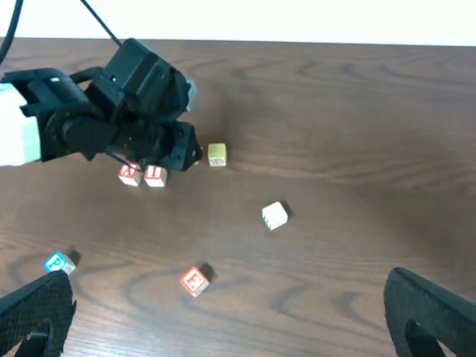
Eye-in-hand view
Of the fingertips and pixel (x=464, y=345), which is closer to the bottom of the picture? Pixel (x=464, y=345).
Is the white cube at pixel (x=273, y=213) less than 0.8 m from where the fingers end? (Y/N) Y.
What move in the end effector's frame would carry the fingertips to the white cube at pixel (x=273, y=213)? 0.077 m to the right; 0.195 m down; 0.372 m forward.
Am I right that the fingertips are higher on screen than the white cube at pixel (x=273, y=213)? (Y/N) N.
